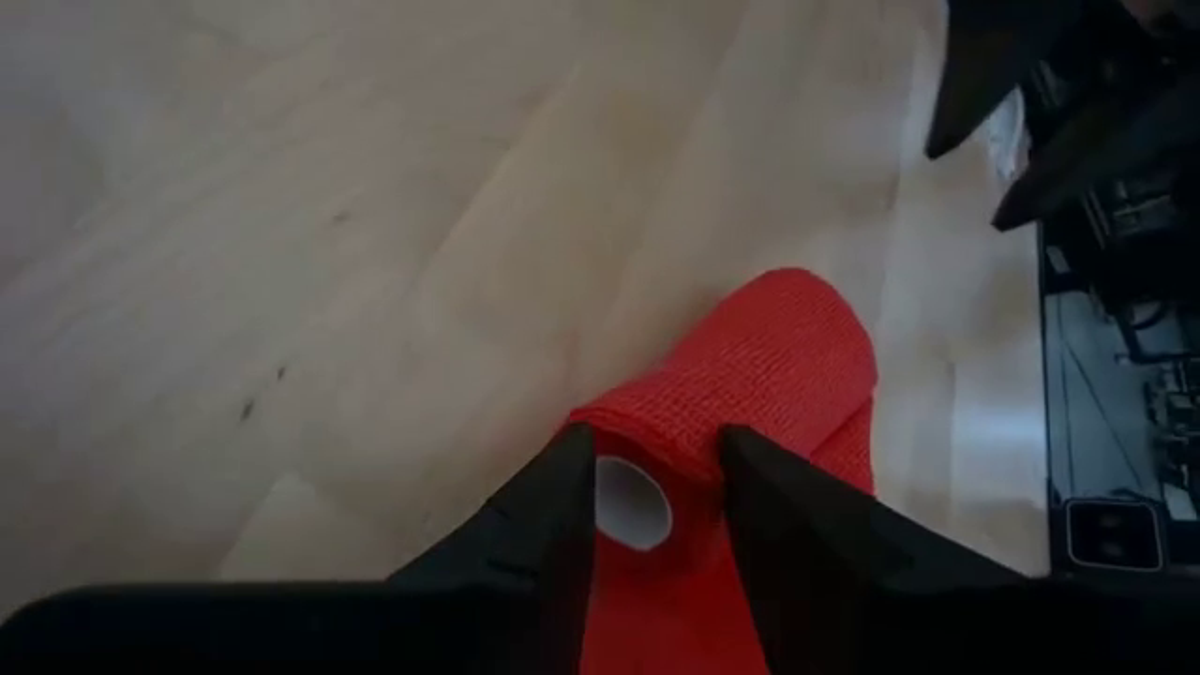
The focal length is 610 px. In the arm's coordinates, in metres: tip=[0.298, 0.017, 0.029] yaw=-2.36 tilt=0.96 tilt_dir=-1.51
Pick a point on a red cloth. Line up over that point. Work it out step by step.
Red cloth: at (769, 372)
Where the gripper would land: (659, 448)
Offset right in the image ≈ 0.031 m
Offset up in the image ≈ 0.019 m
Image right, in the arm's axes = (cos(yaw), sin(yaw)) = (cos(-2.36), sin(-2.36)) = (-0.710, -0.704)
Image up, in the arm's axes = (-sin(yaw), cos(yaw)) = (0.704, -0.710)
Move = offset right × image right + offset up × image up = 0.031 × (-0.710, -0.704) + 0.019 × (0.704, -0.710) = (-0.009, -0.035) m
Target = tip + move = (0.298, 0.017) + (-0.009, -0.035) = (0.289, -0.018) m
Distance to move = √((-0.009)² + (-0.035)²) = 0.036 m
Lined up already (within 0.02 m)? 0.036 ≥ 0.02, so no
